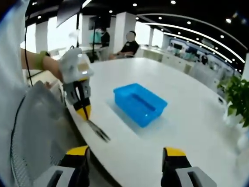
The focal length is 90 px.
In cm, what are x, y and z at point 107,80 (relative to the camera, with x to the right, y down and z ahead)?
(-9.9, -7.8, 52.7)

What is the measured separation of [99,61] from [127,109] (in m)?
2.280

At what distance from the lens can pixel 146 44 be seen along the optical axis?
17.077ft

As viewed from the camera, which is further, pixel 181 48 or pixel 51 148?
pixel 181 48

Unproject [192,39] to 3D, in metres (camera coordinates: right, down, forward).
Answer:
(4.080, -3.440, 3.809)

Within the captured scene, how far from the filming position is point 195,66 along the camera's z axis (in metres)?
1.192

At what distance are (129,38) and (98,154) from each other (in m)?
2.369

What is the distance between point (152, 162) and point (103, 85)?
0.408 m

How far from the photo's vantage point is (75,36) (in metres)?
0.666

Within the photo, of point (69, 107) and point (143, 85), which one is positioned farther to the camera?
point (143, 85)

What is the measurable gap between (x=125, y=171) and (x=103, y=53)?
7.957 feet

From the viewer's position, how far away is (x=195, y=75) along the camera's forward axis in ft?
4.037

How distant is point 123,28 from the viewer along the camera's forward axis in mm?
3266

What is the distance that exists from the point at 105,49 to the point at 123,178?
8.036 feet

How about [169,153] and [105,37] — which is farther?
[105,37]

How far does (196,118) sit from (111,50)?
462.9cm

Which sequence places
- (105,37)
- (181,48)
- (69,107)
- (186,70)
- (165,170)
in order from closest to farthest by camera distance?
(165,170)
(69,107)
(105,37)
(186,70)
(181,48)

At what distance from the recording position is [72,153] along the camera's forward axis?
0.102 m

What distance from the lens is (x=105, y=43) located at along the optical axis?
213.1 centimetres

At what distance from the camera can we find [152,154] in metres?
0.195

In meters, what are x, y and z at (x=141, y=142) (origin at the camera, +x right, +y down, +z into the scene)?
(0.048, 0.134, 0.225)

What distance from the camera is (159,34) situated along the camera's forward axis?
508.1cm

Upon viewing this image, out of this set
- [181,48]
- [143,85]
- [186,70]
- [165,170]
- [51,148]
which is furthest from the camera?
[181,48]
